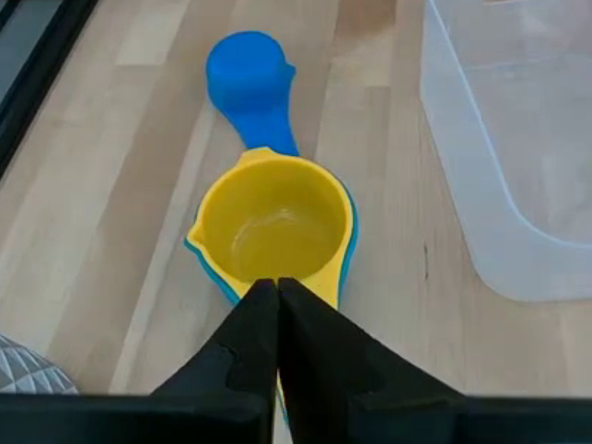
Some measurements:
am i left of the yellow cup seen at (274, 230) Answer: yes
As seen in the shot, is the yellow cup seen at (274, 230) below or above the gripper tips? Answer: above
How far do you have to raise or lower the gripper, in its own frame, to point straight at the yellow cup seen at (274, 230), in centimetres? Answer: 4 centimetres down
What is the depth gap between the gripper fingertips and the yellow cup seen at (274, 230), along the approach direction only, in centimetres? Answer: 15 centimetres
